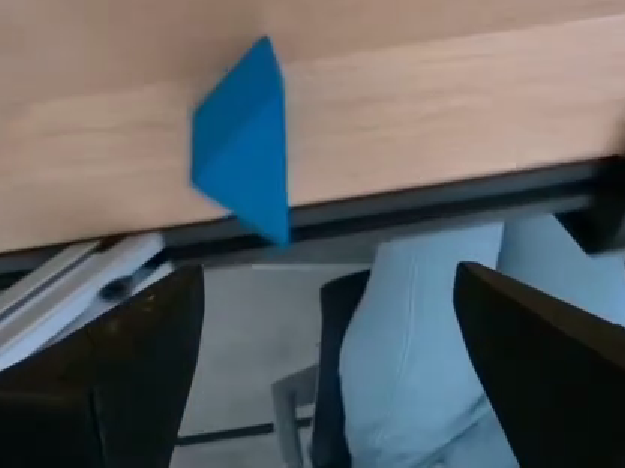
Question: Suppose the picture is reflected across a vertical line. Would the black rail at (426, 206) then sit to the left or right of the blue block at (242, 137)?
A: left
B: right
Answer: A: left

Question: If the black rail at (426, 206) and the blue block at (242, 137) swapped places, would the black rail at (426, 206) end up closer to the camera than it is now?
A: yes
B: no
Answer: A: yes

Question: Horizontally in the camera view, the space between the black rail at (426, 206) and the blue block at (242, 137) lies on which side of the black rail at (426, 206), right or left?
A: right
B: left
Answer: B: left

